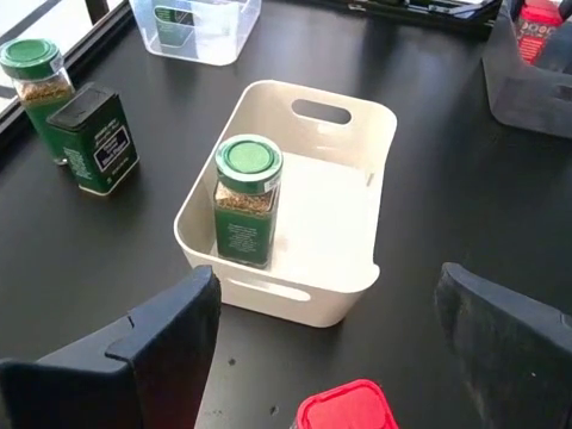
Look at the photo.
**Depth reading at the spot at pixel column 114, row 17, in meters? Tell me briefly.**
0.542 m.

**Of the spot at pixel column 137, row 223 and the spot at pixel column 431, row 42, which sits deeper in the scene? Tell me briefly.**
The spot at pixel column 431, row 42 is more distant.

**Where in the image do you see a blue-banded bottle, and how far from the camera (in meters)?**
I don't see any blue-banded bottle in this image.

